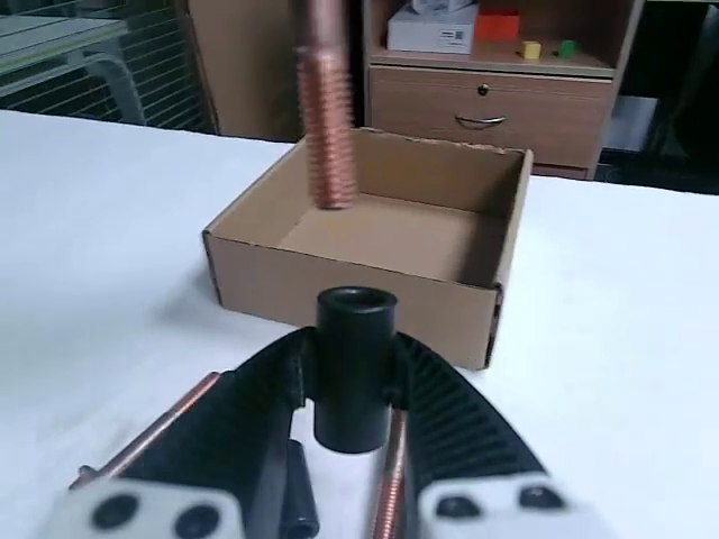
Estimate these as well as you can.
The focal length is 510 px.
Does the camera see pixel <473, 138> from a shorter distance than the black sleeve at <355, 377>? No.
Depth reading at the counter at <101, 224>? A rough figure will do. Answer in a sentence. The camera sees the counter at <101, 224> at a depth of 367 millimeters.
How far would I have to move to get from the counter at <101, 224> to the black sleeve at <355, 377> in a straight line? A rough figure will do. Answer in a sentence. The 3D distance between the counter at <101, 224> and the black sleeve at <355, 377> comes to 313 millimeters.
camera to pixel <226, 69> distance pls
A rough figure will do. Answer in a sentence. Seen from the camera, pixel <226, 69> lies at a depth of 1132 millimeters.
Distance of pixel <233, 47> from the lens? A rough figure will do. Answer in a sentence. The range from the camera to pixel <233, 47> is 1148 millimeters.
Quick one: pixel <578, 262> nearer the lens than pixel <123, 347>? No.
Find the depth of pixel <603, 285>. A rough figure will do. Answer in a sentence. Relative to the camera, pixel <603, 285> sits at a depth of 308 millimeters.
